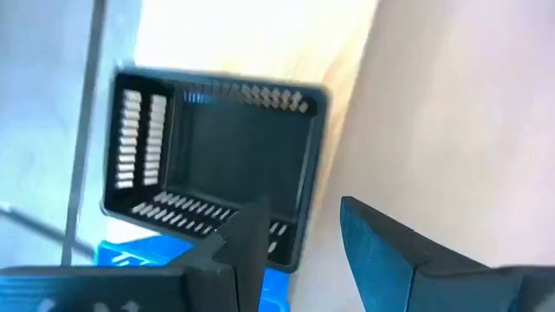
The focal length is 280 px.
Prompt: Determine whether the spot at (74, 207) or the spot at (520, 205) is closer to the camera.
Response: the spot at (520, 205)

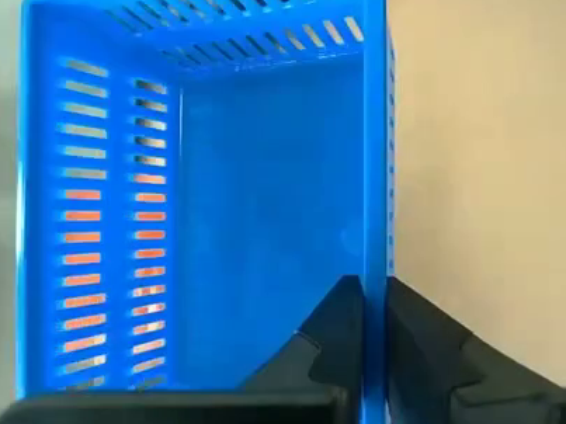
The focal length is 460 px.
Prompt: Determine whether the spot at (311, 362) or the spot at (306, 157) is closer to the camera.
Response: the spot at (311, 362)

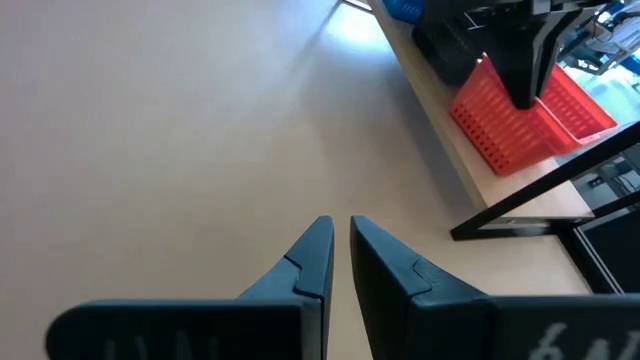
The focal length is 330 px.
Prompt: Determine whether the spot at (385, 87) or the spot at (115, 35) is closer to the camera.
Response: the spot at (115, 35)

